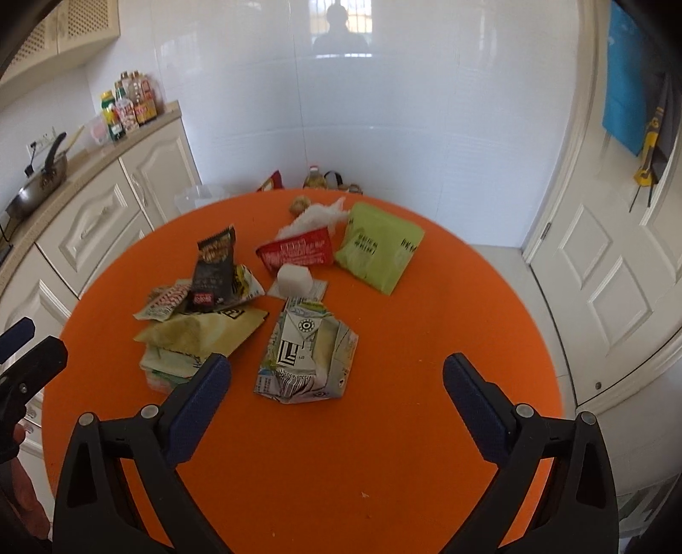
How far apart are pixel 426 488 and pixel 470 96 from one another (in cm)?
108.2

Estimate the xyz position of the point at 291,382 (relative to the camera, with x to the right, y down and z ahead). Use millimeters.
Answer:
(-26, 63, 155)

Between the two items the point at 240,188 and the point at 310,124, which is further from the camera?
the point at 240,188

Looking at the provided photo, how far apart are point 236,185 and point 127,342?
3.388 ft

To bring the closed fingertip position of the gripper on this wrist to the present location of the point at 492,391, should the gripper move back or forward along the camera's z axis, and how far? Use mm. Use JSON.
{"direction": "back", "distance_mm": 58}

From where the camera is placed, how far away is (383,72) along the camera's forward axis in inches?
26.62

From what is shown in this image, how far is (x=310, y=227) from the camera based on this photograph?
9.20 inches

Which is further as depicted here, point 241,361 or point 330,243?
point 330,243

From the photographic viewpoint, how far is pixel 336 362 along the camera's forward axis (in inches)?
6.43

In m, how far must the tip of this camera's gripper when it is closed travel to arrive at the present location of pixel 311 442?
0.066

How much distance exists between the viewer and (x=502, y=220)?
1.080 metres

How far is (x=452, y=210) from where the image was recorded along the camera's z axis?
1086mm

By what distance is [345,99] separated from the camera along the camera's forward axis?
0.770m

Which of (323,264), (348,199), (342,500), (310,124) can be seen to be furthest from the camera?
(310,124)

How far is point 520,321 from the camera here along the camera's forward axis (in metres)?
0.182

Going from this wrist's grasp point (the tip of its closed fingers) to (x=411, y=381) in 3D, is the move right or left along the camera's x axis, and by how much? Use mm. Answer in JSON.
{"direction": "right", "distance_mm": 52}

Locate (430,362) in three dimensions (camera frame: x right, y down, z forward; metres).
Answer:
(0.068, 0.056, 0.170)

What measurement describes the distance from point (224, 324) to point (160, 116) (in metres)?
1.038

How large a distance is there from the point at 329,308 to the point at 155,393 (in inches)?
6.26

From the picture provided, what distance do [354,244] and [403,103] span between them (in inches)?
33.08

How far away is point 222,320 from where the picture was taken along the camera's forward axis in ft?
0.593

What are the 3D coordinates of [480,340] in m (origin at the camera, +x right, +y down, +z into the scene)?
(0.113, 0.045, 0.176)

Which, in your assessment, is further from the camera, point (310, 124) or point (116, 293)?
point (310, 124)

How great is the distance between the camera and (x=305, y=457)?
135 mm

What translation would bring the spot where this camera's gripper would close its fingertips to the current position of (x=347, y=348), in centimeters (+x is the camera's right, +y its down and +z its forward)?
(0.8, 0.7, 4.0)

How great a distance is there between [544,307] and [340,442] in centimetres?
128.7

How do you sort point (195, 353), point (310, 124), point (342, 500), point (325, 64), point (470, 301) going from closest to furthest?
1. point (342, 500)
2. point (195, 353)
3. point (470, 301)
4. point (325, 64)
5. point (310, 124)
